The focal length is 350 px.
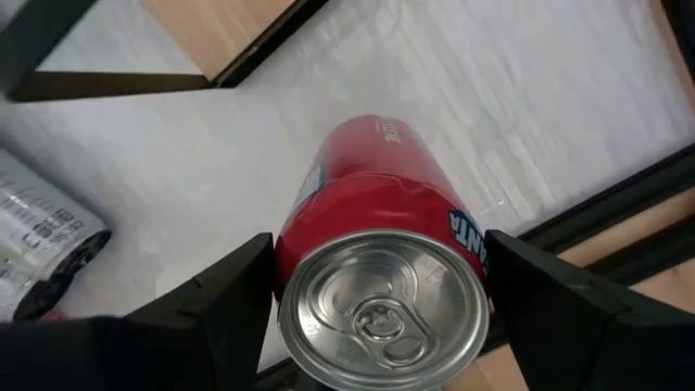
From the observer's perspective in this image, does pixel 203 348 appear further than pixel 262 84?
No

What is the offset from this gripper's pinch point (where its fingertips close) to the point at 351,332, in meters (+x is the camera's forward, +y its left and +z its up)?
(-0.020, 0.010, -0.017)

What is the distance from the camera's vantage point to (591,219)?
10.46 inches

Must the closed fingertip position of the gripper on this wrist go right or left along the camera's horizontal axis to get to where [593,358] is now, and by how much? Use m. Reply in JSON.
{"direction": "right", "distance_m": 0.034}

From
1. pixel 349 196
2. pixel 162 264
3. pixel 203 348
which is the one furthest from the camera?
pixel 162 264

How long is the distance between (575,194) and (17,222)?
41.2 cm

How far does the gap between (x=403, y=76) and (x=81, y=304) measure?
1.163 feet

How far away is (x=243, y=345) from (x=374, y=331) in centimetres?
3.2

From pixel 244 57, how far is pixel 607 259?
315 mm

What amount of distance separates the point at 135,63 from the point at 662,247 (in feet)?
1.421

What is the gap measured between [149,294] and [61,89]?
24.5 centimetres

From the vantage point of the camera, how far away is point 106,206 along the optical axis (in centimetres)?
29.6

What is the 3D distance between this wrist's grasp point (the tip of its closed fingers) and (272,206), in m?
0.193

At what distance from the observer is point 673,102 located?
0.816 ft

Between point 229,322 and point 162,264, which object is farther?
point 162,264

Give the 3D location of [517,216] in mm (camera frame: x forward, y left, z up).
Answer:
(278, -136, -17)

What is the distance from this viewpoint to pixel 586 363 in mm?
63

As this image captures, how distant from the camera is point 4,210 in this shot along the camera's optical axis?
24.2cm

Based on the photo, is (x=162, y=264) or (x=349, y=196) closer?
(x=349, y=196)

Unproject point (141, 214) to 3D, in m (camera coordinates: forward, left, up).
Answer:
(0.296, 0.177, -0.016)

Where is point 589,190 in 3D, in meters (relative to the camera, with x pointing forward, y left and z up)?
(0.269, -0.188, 0.004)

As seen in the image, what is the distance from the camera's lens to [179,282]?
312 millimetres

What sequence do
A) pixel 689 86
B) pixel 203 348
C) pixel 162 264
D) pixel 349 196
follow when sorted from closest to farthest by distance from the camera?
pixel 203 348 → pixel 349 196 → pixel 689 86 → pixel 162 264

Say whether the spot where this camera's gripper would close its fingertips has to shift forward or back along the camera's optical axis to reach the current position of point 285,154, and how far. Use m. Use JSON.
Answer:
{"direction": "forward", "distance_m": 0.167}

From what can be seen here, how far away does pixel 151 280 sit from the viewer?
313mm

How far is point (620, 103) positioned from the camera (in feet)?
0.825

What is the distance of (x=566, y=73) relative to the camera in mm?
248
